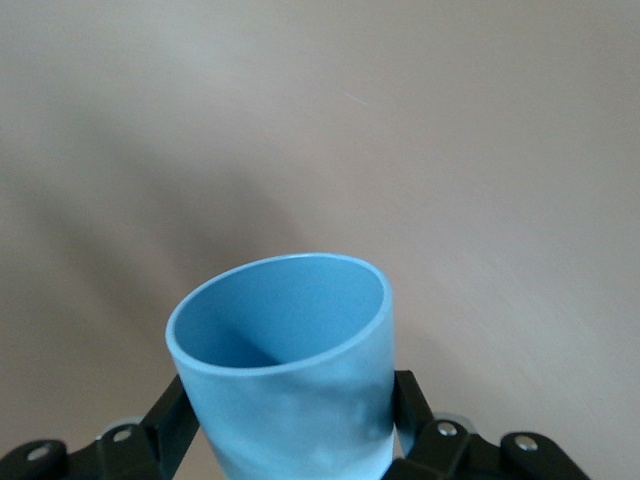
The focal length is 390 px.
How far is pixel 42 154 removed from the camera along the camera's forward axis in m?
0.347

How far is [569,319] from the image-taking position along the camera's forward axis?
0.302 metres

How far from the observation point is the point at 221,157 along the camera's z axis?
328 mm

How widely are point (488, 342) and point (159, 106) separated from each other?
33.9 centimetres

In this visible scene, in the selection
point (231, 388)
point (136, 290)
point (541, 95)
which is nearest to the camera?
point (231, 388)

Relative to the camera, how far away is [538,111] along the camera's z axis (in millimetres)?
299

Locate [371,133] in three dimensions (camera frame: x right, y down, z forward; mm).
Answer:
(40, -88, 314)

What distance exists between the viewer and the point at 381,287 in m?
0.153

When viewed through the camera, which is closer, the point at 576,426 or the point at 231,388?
the point at 231,388

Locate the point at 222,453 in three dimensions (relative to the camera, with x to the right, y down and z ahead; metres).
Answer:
(-0.033, 0.071, 0.128)

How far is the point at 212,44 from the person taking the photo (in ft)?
1.065

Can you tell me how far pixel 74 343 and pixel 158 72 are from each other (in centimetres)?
25.3

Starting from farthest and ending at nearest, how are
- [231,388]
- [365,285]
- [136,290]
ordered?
[136,290] → [365,285] → [231,388]

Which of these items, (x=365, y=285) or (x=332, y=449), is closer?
(x=332, y=449)

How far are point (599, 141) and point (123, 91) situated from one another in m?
0.393

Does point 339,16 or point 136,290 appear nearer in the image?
point 339,16

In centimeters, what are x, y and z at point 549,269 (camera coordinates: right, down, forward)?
(17.9, 2.2, 30.3)

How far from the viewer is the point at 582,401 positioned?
0.303m

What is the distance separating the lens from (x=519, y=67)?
11.80 inches

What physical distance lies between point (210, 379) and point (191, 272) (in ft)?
0.768

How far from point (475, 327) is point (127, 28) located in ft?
1.272

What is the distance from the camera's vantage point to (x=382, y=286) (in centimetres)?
15.1

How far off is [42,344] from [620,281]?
0.496m
